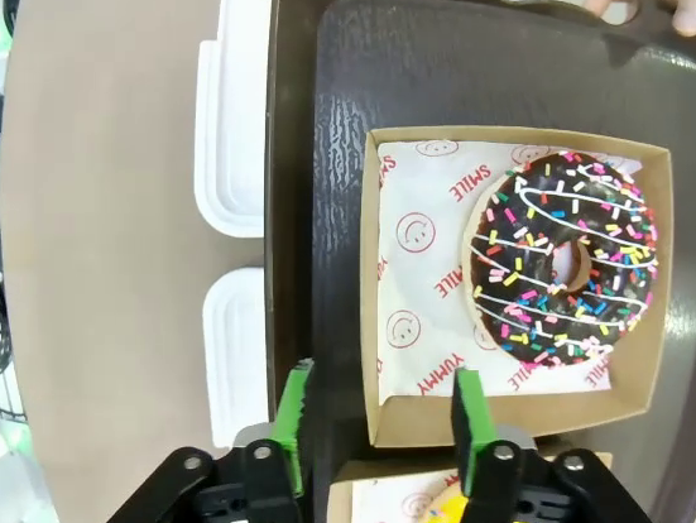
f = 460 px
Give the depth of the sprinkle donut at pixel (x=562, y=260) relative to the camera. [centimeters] 17.0
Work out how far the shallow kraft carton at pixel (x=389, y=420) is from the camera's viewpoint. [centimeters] 19.1
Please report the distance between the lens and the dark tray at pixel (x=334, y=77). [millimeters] 195
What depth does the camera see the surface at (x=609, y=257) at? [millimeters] 161
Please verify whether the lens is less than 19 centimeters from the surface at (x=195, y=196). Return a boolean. False
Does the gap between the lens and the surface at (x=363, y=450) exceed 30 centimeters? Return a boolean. False
